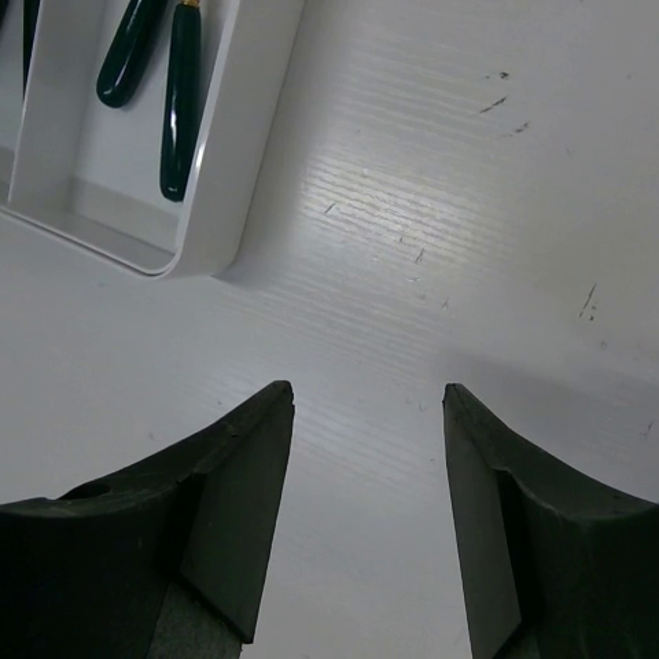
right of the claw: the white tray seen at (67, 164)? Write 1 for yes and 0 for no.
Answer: 0
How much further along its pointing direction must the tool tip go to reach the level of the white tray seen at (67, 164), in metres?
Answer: That'd be 0.158 metres.
